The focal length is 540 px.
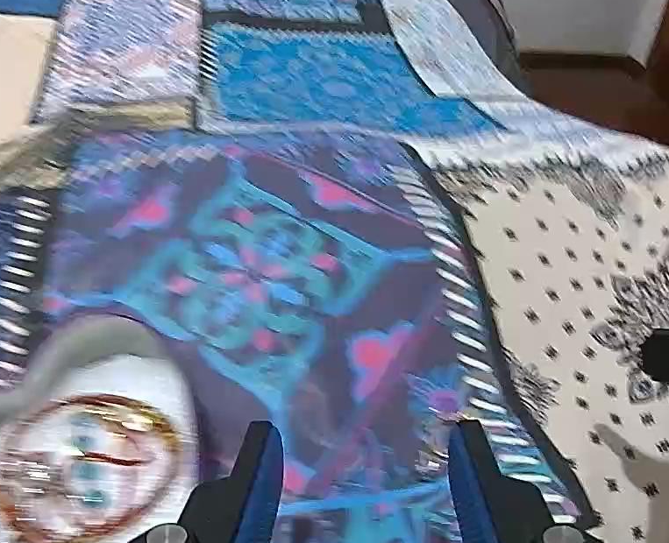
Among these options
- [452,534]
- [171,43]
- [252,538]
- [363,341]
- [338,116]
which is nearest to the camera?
[252,538]

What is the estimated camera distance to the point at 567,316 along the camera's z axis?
0.250m

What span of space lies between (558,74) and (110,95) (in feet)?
5.899

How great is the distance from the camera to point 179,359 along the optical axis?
0.208 m

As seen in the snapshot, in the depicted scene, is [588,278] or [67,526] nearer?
[67,526]

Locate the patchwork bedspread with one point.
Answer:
(279, 106)

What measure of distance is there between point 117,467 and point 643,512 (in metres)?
0.200

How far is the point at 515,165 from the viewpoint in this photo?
316 mm

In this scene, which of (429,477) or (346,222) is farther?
(346,222)

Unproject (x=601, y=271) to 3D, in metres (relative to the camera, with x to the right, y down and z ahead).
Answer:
(0.146, -0.002, 0.269)

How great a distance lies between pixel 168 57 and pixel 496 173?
37.4cm

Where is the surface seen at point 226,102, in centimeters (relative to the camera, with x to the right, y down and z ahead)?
(-8.8, -13.7, 41.6)

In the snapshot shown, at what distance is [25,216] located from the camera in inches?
9.52

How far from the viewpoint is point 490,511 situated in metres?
0.083

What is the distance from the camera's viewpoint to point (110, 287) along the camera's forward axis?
22.0cm

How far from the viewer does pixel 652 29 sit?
1730 mm

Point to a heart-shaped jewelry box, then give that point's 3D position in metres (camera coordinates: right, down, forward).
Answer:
(77, 447), at (-0.084, 0.056, 0.153)

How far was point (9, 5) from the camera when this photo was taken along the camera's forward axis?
0.489m

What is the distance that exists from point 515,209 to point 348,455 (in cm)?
16.2
